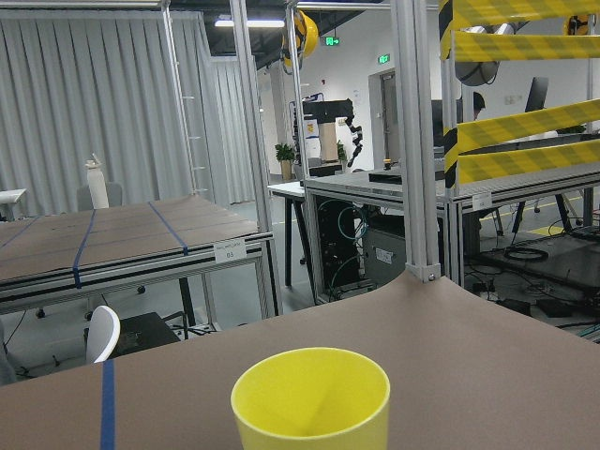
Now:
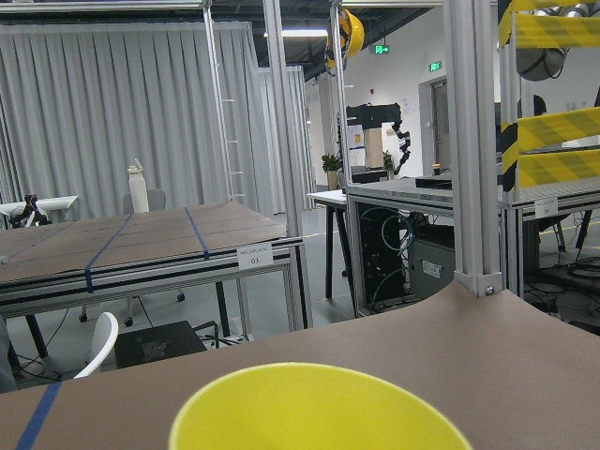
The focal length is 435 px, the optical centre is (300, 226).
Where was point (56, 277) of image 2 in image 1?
[44, 276]
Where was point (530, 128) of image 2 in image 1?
[467, 132]
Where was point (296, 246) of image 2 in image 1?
[267, 240]
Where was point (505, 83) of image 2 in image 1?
[446, 90]
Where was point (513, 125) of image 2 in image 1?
[453, 130]
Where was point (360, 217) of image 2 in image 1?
[317, 209]
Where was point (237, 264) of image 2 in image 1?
[214, 259]
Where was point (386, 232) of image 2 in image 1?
[342, 222]
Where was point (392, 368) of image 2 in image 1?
[363, 335]
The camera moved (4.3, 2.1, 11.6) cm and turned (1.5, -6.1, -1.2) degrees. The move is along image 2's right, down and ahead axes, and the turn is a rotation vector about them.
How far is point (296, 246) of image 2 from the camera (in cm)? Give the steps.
Same point in image 1: (267, 240)
Lens distortion: small
Without the rotation = (267, 240) rotated by (-1.5, 6.1, 1.2) degrees = (313, 251)
Parallax in x = 313 - 296 = 17 px
Pixels from centre = 313 - 300 = 13 px
Depth = (focal length * move right - pixels from centre * move ahead) / parallax = (435 * 4.3 - 13 * 11.6) / 17 = (1870.5 - 150.8) / 17 = 1719.7 / 17 = 101.2 cm
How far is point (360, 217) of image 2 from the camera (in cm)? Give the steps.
Same point in image 1: (317, 209)
Lens distortion: small
Without the rotation = (317, 209) rotated by (-1.5, 6.1, 1.2) degrees = (364, 221)
Parallax in x = 364 - 360 = 4 px, too small to triangulate
Depth: about 237.2 cm
